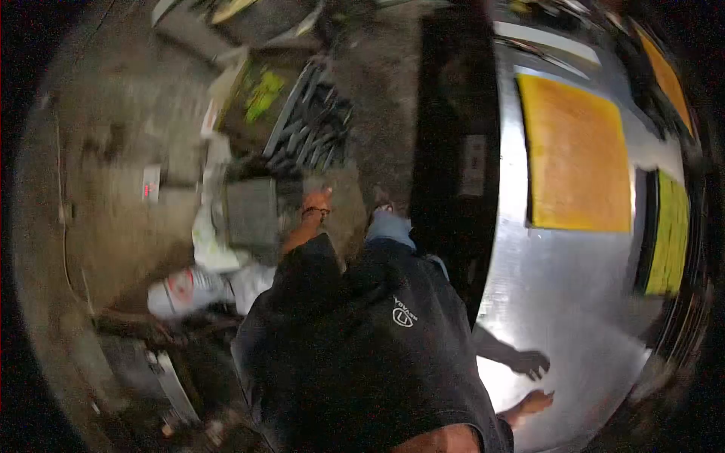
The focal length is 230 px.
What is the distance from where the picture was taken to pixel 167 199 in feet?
4.488

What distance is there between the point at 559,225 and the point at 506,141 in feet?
0.837

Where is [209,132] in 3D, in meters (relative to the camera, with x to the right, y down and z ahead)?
(-1.276, -0.755, 1.440)

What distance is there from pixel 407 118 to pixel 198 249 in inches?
68.23

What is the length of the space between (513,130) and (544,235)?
11.08 inches

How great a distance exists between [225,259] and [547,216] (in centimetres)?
188.2

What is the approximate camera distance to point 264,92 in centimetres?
86.9

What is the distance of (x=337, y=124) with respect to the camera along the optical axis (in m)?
1.212

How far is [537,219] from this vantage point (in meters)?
0.456

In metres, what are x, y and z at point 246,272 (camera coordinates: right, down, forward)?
(-0.891, 0.349, 1.529)

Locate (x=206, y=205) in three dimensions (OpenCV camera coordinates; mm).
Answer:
(-1267, -159, 1500)

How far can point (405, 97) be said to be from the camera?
1161 millimetres

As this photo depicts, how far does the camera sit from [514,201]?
495 millimetres

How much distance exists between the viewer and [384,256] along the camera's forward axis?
578 mm

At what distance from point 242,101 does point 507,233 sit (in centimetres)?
118.8

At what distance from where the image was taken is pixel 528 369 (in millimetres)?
484

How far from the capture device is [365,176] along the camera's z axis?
135.2 centimetres
